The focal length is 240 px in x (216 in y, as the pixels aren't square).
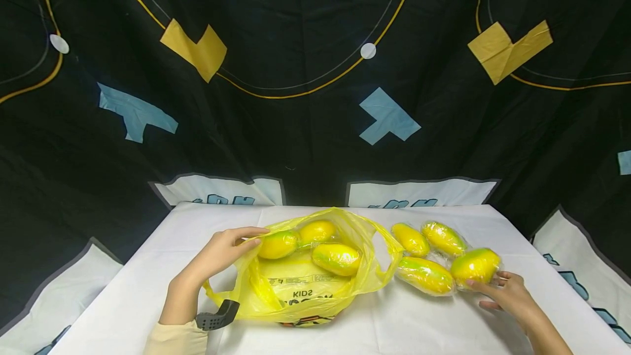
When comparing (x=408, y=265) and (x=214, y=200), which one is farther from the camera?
(x=214, y=200)

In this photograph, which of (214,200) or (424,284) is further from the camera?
(214,200)

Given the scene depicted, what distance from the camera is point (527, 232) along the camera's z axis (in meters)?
0.65

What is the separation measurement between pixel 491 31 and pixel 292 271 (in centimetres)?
65.7

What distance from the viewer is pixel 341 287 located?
50.3 cm

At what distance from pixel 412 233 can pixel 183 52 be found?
0.63 meters

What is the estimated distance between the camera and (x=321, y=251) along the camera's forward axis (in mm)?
533

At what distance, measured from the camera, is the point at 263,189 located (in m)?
0.69

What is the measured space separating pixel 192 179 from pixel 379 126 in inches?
21.46

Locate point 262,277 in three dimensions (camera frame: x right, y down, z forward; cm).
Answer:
(-12.8, 24.1, 51.3)

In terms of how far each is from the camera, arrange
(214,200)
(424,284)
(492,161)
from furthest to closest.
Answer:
(214,200)
(492,161)
(424,284)

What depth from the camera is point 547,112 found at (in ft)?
1.72

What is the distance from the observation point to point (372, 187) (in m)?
0.68

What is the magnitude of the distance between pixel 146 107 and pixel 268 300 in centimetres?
51.8

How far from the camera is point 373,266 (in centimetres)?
46.5

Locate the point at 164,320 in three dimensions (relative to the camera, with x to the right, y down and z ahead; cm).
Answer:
(-21.2, 21.6, 32.4)

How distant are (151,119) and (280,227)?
395 millimetres

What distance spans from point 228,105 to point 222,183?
0.26 m

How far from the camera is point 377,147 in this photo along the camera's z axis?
57.8cm

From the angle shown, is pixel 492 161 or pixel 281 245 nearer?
pixel 281 245

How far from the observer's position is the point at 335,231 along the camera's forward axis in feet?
1.97

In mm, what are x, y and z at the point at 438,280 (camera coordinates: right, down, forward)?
(228, 228, 471)

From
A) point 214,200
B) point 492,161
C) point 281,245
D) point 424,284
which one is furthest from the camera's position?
point 214,200
